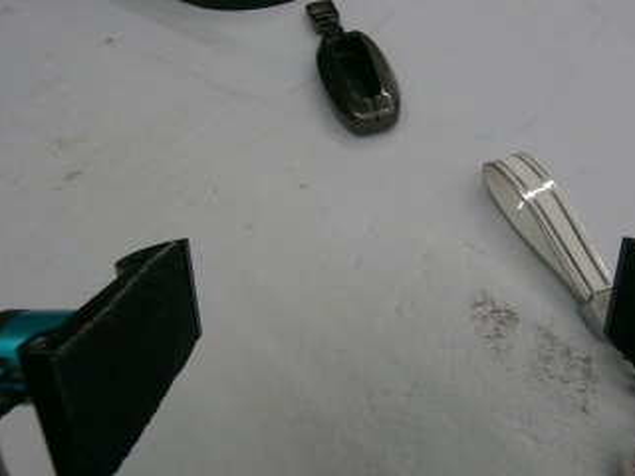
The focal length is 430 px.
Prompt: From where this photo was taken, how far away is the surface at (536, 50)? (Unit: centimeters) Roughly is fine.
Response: The depth is 26cm.

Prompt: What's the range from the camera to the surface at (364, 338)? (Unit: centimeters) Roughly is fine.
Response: The depth is 16cm.

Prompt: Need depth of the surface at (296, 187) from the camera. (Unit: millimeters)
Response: Roughly 214mm from the viewpoint.

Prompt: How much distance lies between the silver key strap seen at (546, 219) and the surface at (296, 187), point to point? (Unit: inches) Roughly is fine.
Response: Estimated: 4in.

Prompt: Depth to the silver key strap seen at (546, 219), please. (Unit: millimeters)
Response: 168mm from the camera.

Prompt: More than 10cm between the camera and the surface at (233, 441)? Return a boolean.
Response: true

